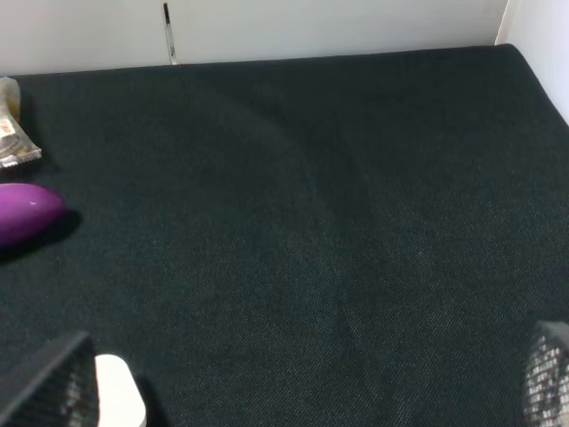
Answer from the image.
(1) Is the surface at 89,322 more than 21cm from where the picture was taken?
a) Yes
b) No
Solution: a
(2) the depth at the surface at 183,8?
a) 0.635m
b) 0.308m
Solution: a
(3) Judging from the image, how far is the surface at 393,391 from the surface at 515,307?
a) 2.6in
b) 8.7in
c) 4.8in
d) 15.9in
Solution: c
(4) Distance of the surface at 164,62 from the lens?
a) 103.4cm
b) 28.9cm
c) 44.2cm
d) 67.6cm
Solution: d
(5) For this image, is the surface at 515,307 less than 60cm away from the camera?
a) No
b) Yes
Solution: b
